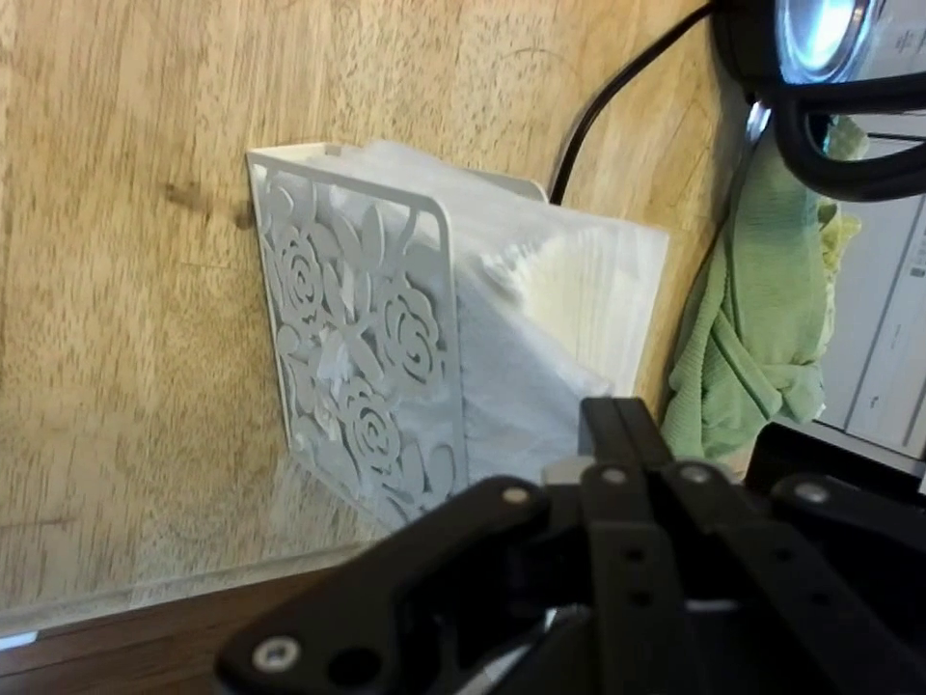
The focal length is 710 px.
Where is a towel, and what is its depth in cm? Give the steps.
Pixel: (759, 315)
Opposite edges: (693, 291), (833, 318)
Apparent span = √((833 - 693)² + (318 - 291)²) = 143 px
True span ≈ 12.0 cm
Distance = focal length × true span / apparent span = 710 × 12.0 / 143 = 59.6 cm
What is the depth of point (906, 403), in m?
1.46
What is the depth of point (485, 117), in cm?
38.7
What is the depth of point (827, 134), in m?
0.55
